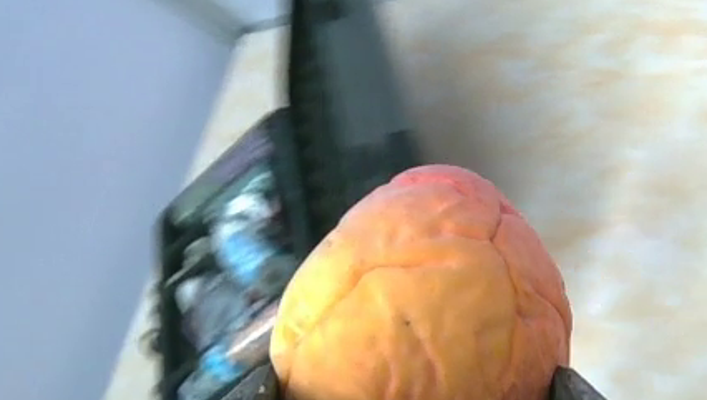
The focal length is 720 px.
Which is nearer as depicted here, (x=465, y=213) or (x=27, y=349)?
(x=465, y=213)

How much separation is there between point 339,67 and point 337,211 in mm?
162

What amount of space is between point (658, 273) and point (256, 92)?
23.21 inches

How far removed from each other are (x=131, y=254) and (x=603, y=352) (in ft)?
2.242

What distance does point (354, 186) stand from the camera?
1.248ft

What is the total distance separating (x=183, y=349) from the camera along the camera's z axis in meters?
0.702

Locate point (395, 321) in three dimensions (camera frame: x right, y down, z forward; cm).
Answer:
(0.7, 2.0, 12.0)

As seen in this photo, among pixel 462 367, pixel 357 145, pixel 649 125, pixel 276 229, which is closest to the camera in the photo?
pixel 462 367

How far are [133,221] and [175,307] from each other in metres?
0.261

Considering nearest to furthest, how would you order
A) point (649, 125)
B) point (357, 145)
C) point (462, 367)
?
point (462, 367) → point (357, 145) → point (649, 125)

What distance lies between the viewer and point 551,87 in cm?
56.6

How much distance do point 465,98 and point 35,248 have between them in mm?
550

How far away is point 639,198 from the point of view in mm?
467

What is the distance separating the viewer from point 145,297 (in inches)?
35.68

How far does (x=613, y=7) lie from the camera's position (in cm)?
55.7

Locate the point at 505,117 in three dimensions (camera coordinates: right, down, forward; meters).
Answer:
(0.125, -0.068, 0.590)

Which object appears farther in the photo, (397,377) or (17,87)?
(17,87)

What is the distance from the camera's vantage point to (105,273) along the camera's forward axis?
93.8cm

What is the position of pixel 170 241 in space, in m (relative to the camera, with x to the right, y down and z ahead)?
(-0.192, 0.046, 0.792)

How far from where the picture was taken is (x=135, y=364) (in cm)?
85.1

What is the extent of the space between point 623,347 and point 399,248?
1.158 ft

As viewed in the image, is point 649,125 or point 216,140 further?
point 216,140

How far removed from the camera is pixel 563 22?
58.9 centimetres
